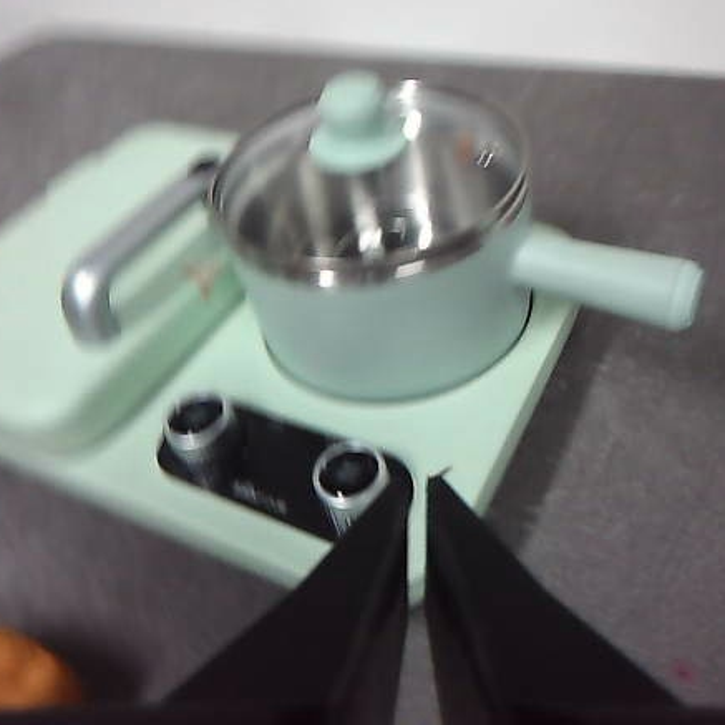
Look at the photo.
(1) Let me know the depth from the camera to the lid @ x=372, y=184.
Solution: 13.5 inches
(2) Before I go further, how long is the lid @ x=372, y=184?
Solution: 6.0 inches
